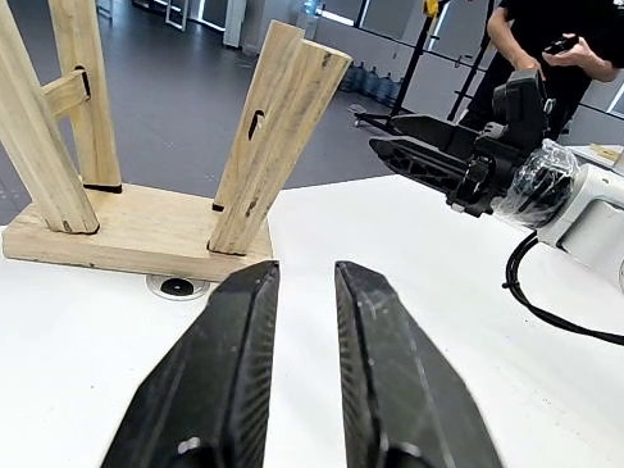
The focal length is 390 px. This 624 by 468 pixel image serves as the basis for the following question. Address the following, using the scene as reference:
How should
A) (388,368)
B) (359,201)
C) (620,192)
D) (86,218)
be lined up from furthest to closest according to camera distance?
(359,201), (86,218), (620,192), (388,368)

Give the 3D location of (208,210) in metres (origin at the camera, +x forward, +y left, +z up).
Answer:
(0.460, 0.122, 0.027)

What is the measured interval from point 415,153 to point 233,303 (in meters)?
0.241

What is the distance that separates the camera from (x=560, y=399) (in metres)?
0.387

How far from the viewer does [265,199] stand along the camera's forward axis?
1.145ft

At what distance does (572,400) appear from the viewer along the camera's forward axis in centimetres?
39.0

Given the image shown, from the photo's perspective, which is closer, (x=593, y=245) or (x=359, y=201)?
(x=593, y=245)

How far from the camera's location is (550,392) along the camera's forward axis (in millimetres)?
390

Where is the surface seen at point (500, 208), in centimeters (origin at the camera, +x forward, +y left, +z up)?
(28.3, -13.7, 1.8)

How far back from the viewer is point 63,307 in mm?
320

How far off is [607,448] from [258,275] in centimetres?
43.6

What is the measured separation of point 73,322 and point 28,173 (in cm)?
12.3

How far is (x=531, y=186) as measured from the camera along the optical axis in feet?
0.889

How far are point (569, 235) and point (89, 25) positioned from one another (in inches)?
16.84

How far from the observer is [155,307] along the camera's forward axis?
0.347m

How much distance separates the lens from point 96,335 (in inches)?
12.05

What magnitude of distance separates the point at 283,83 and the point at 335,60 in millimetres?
39

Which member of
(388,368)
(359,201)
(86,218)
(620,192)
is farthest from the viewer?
(359,201)

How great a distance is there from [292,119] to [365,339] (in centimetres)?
24.7

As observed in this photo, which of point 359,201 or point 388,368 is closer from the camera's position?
point 388,368

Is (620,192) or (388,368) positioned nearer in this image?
(388,368)

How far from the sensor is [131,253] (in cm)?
36.6

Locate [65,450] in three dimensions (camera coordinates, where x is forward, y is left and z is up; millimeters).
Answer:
(229, 148, -130)
